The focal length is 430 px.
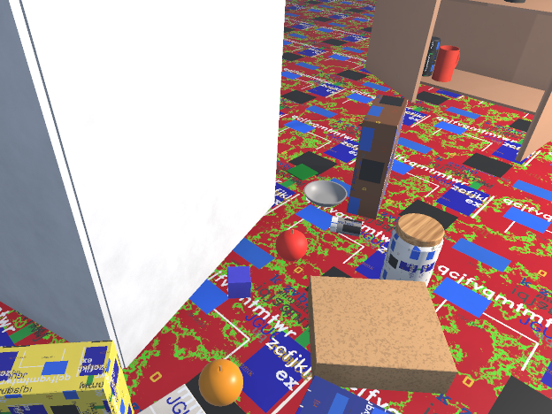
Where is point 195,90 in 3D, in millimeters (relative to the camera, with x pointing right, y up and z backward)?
(-110, 158, -581)

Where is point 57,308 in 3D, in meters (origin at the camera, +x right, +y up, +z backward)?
(-0.320, -0.148, -0.605)

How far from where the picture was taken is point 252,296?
755mm

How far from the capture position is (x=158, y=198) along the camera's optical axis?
57.7 cm

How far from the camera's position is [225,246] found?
817 mm

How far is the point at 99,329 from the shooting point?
57.4cm

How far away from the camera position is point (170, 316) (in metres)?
0.701

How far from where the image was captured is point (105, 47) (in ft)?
1.385

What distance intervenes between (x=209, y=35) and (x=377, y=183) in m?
0.481

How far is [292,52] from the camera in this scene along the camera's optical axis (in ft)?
6.371

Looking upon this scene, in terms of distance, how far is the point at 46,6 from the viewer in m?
0.353

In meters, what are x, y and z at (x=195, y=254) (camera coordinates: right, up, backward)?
(-0.137, -0.080, -0.717)

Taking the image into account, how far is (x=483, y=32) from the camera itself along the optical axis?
166.7 cm
